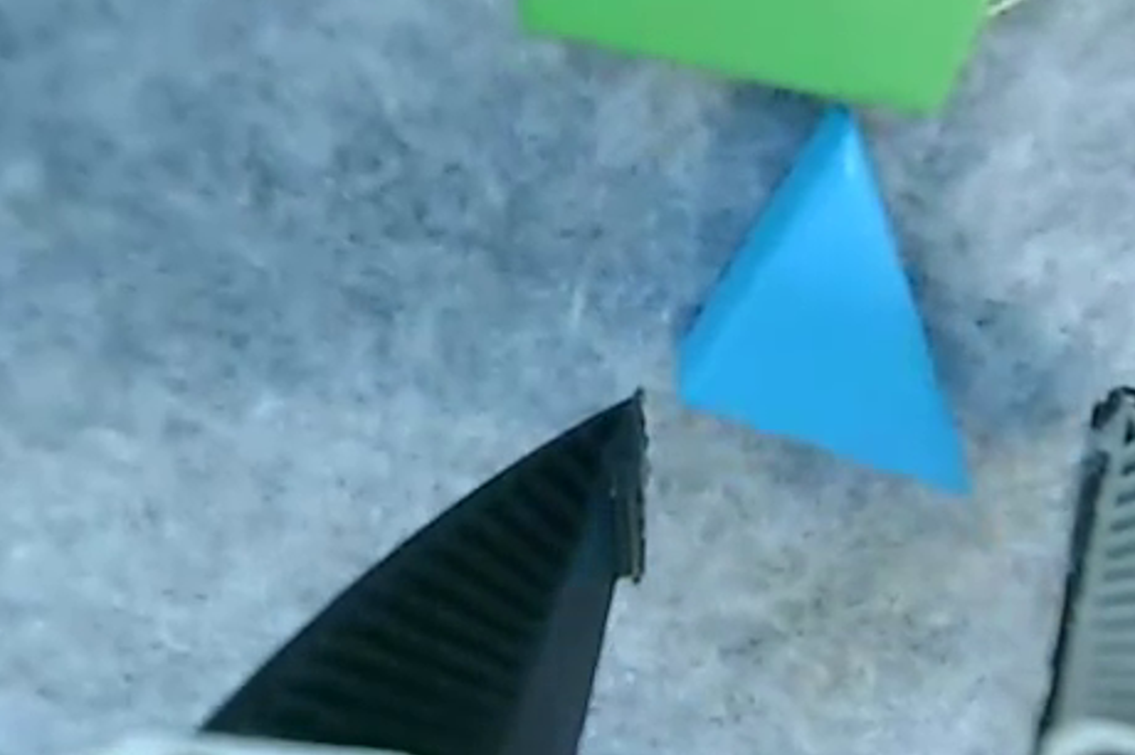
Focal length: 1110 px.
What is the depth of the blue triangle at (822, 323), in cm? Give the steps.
True span ≈ 2.5 cm
Edge pixels: (680, 370), (912, 295)
Span in the image = sqrt((912 - 680)^2 + (370 - 295)^2) = 244 px
Depth = focal length * true span / span in the image = 1110 * 2.5 / 244 = 11.4 cm
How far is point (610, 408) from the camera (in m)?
0.122
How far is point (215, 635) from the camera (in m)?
0.155
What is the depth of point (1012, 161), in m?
0.104
